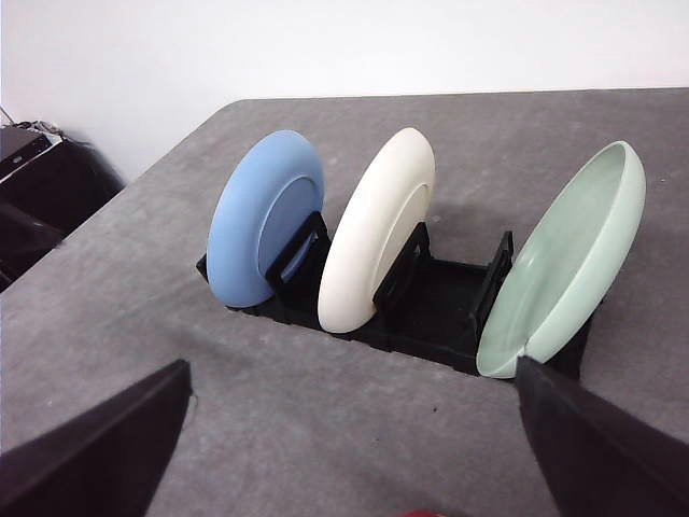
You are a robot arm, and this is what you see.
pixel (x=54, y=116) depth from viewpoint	160.4 centimetres
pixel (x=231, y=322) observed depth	57.9 centimetres
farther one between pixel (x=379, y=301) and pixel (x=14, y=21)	Pixel (x=14, y=21)
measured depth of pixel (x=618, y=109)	62.6 centimetres
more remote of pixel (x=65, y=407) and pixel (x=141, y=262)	Pixel (x=141, y=262)
